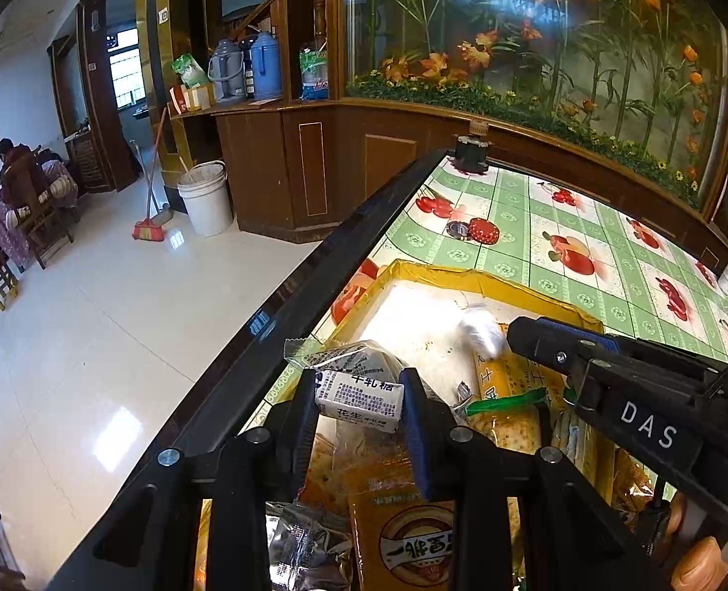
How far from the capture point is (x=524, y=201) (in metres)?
0.41

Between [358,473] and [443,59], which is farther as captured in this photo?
[443,59]

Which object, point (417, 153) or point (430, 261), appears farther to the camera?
point (417, 153)

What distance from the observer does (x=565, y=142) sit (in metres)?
0.86

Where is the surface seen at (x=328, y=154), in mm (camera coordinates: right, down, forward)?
(-159, -643, 1285)

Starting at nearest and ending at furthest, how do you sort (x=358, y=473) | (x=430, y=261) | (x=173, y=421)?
(x=358, y=473) < (x=173, y=421) < (x=430, y=261)

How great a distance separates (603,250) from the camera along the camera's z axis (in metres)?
0.33

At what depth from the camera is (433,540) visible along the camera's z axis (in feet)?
0.31

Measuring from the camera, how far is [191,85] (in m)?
1.16

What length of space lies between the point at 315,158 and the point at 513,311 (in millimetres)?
1277

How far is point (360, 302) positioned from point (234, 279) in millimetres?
1309

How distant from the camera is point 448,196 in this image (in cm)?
39.8

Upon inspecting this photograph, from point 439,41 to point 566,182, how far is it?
28.84 inches

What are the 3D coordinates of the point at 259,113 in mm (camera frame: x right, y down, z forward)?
(-449, -792, 1098)

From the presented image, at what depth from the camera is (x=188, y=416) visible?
0.575 ft

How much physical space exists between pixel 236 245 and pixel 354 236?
1.44 meters

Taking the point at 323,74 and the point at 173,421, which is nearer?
the point at 173,421

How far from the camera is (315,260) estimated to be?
0.967ft

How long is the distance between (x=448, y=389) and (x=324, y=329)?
0.10 meters

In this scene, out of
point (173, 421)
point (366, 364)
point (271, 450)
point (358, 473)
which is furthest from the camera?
point (173, 421)

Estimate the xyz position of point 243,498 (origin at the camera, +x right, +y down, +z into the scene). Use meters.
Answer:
(-0.027, 0.045, 0.053)

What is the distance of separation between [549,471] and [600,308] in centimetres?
28.5

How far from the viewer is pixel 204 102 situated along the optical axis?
1.21 meters
